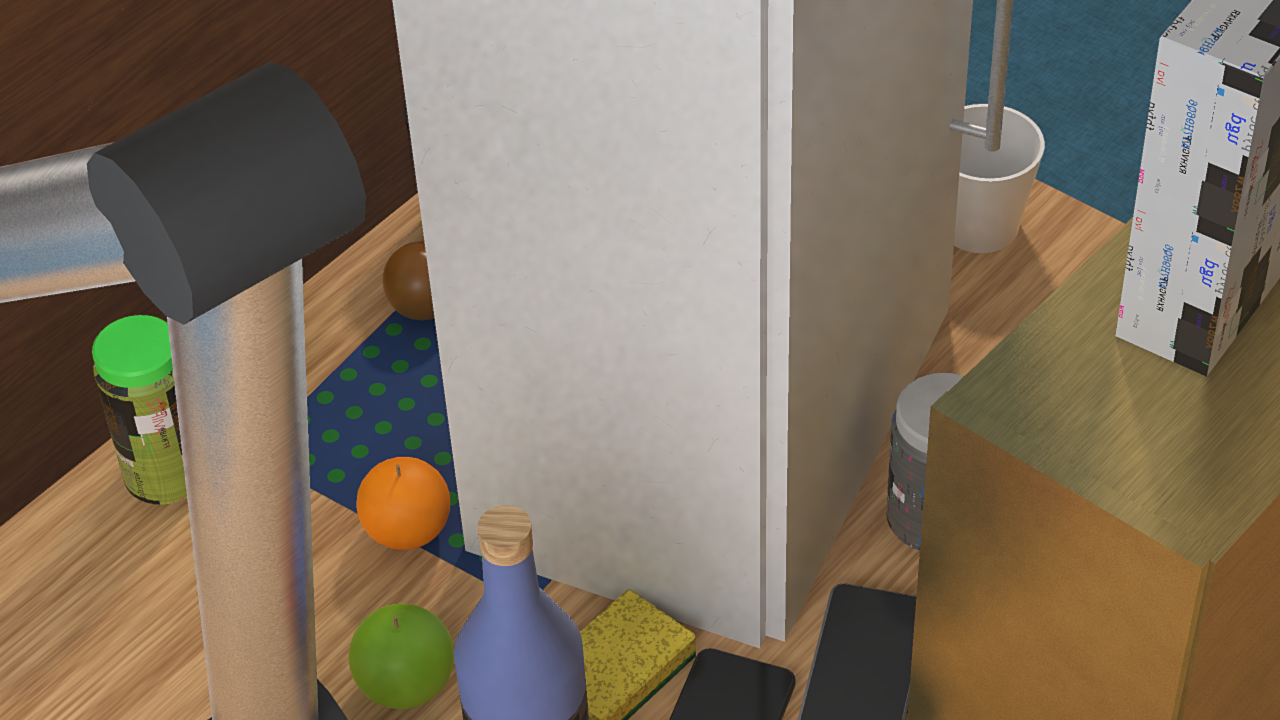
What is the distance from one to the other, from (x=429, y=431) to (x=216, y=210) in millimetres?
842

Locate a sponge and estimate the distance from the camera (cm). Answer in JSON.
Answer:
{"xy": [631, 656], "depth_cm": 170.9}

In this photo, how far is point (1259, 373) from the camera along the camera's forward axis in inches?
57.48

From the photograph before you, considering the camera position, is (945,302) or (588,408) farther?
(945,302)

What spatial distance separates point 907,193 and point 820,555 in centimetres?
25.8

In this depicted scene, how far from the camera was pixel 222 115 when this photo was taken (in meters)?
1.06

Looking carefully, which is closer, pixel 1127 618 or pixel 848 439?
pixel 1127 618

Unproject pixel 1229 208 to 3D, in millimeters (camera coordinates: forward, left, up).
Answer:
(1366, -313, 80)

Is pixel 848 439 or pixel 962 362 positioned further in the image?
pixel 962 362

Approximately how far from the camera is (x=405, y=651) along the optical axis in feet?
5.49

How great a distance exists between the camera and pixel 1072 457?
4.667ft

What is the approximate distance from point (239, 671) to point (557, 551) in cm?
40.5

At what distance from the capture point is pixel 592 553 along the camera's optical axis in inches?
68.62

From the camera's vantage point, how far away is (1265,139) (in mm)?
1349

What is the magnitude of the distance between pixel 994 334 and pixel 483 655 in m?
0.60

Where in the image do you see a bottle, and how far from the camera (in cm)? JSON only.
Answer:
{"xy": [517, 635], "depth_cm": 147.2}

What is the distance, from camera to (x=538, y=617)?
147.5 cm

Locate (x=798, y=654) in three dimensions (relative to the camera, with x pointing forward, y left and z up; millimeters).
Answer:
(1735, -107, -199)

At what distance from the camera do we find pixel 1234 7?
4.372ft
